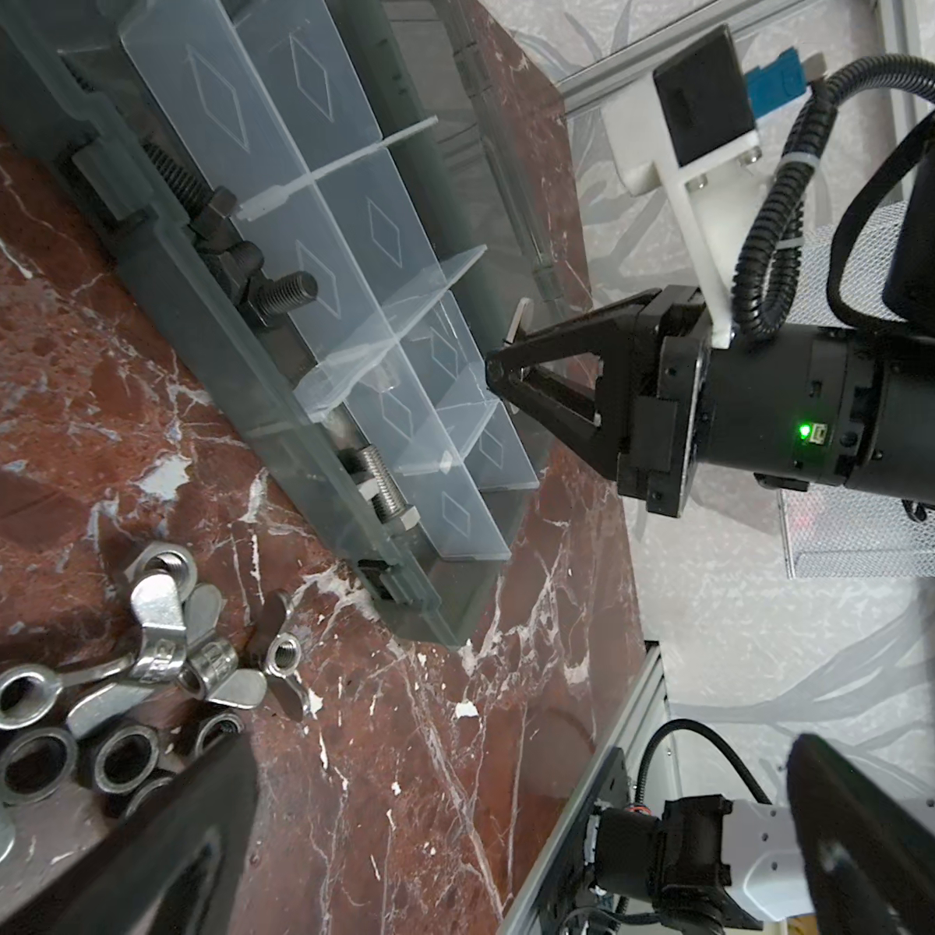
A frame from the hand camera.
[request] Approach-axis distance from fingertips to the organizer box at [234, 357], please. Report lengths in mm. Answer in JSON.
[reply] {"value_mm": 139}
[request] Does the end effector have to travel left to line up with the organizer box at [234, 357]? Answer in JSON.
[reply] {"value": true}
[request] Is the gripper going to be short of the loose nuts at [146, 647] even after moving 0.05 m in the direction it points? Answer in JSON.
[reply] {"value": true}
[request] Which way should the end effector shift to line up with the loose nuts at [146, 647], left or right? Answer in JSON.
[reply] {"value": "left"}
